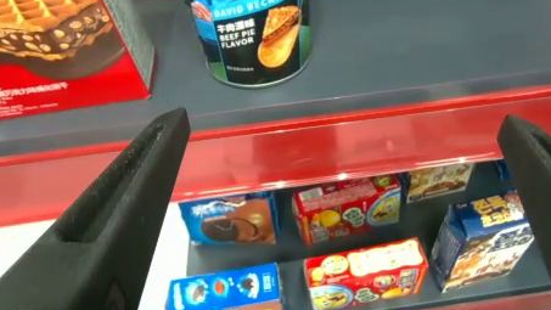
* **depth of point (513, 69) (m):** 0.207
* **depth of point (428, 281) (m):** 0.535
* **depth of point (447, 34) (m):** 0.237
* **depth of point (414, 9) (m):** 0.261
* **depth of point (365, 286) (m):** 0.501
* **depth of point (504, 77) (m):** 0.204
